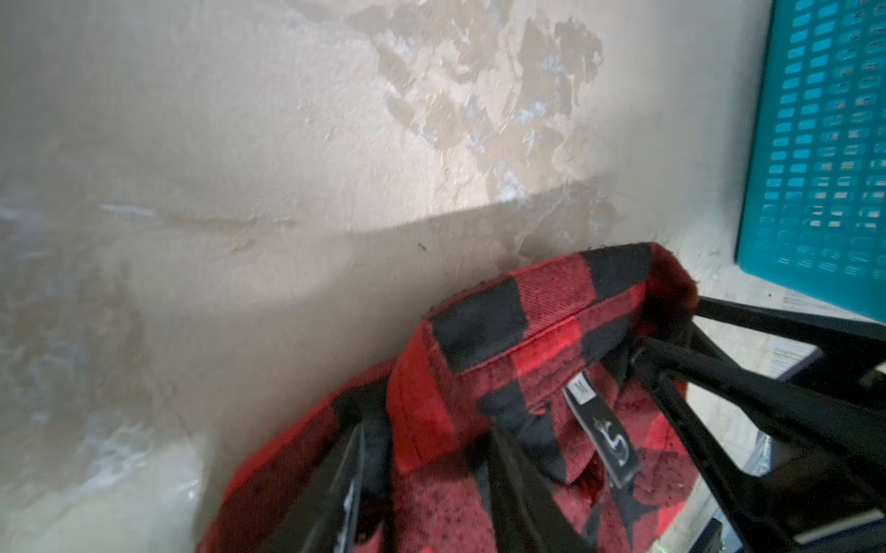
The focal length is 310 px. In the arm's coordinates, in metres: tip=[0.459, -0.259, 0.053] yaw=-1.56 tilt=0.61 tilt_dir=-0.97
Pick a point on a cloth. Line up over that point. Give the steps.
Cloth: pixel (487, 363)
Where the gripper would land: (423, 445)
Error right in the picture ≈ 0.027 m
Error up in the picture ≈ 0.018 m
Picture right, in the arm's axes = (cos(yaw), sin(yaw)) = (cos(-1.56), sin(-1.56)) = (0.011, -1.000)
Picture up, in the arm's axes = (-sin(yaw), cos(yaw)) = (1.000, 0.011)
Move = error right × picture right + error up × picture up = 0.027 × (0.011, -1.000) + 0.018 × (1.000, 0.011) = (0.018, -0.027) m
Target = tip + move = (0.459, -0.259) + (0.018, -0.027) = (0.477, -0.286) m
Length of the move = √(0.018² + (-0.027)²) = 0.032 m
Lined up already (within 0.02 m)? 0.032 ≥ 0.02, so no
